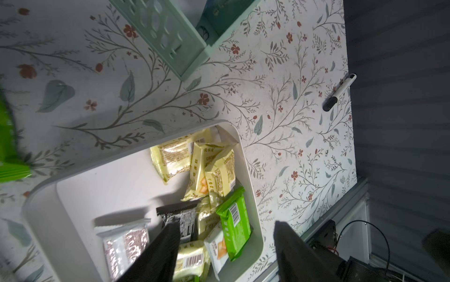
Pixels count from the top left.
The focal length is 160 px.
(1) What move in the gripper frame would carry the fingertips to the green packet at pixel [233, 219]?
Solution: 0.011 m right, 0.087 m down and 0.076 m forward
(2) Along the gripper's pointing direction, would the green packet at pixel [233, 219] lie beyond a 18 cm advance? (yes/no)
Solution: no
